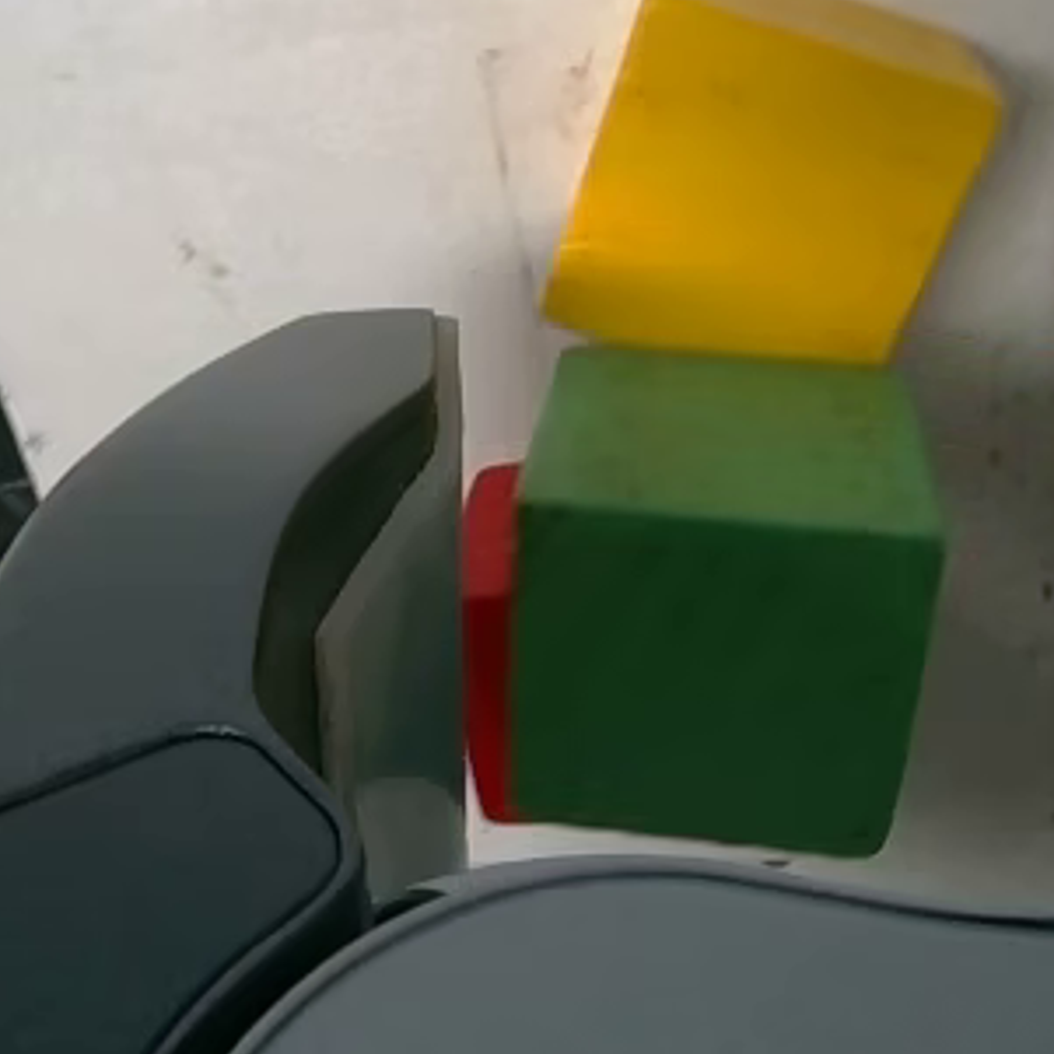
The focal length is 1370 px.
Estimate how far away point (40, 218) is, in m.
0.212
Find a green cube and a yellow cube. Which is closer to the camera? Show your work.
Green cube: pixel (726, 534), depth: about 12.4 cm
Yellow cube: pixel (789, 148), depth: about 14.8 cm
Depths: 12.4 < 14.8
Closer to the camera: green cube
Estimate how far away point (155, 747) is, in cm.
7.5
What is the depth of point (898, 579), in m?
0.122
